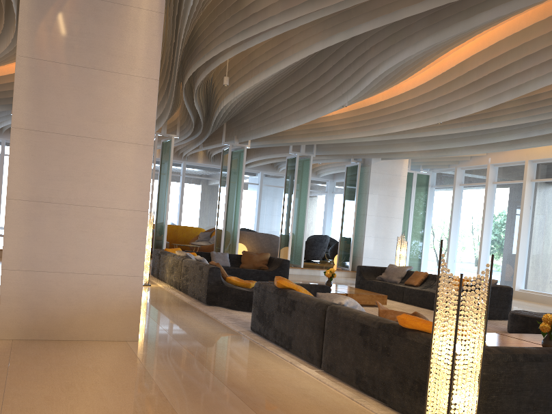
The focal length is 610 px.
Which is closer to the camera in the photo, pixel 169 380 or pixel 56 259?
pixel 169 380

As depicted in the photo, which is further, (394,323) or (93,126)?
(93,126)

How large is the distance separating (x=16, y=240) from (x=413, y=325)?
3.53 m

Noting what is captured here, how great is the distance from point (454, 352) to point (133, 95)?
4061 mm

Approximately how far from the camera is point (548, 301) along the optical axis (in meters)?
14.2

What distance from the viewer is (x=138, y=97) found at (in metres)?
5.78

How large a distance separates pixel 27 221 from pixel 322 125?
33.1 ft

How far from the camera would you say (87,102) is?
561 centimetres

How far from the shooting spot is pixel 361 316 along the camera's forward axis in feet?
15.1

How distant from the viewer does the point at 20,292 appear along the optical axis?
537 cm

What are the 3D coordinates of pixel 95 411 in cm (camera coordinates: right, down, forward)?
(-108, 122, 354)

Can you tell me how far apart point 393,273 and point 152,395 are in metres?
9.34

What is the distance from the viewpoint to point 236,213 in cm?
1674

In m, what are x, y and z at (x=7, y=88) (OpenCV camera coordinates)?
(-5.91, -2.60, 13.56)

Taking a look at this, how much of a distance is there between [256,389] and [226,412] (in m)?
0.63

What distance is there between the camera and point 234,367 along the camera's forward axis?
5.01m

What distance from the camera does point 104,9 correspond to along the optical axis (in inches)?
223

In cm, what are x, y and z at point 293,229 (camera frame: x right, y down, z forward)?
(51, 68, 1789)

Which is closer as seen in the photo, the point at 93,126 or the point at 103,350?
the point at 103,350

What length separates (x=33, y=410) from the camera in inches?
137

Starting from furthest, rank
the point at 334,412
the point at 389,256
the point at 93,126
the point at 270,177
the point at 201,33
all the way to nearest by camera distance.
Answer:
the point at 270,177 → the point at 389,256 → the point at 201,33 → the point at 93,126 → the point at 334,412

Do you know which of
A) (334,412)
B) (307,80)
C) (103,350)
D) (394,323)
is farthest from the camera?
(307,80)

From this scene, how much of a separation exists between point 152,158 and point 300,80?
6.20 m
